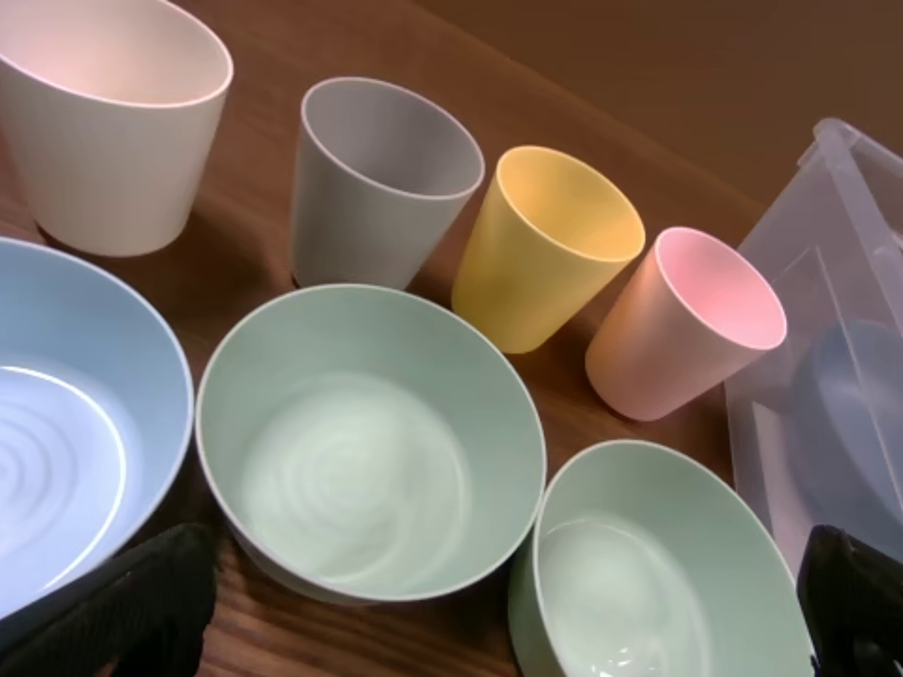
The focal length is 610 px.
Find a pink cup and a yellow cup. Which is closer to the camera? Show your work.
Pink cup: at (695, 320), depth ≈ 26.2 cm
Yellow cup: at (591, 237), depth ≈ 31.0 cm
Depths: 26.2 < 31.0
Answer: pink cup
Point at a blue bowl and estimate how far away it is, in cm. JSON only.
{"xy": [47, 365], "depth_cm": 20.5}
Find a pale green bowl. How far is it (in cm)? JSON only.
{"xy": [649, 583], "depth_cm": 26.3}
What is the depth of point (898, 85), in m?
0.524
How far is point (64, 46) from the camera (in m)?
0.230
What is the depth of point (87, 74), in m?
0.242
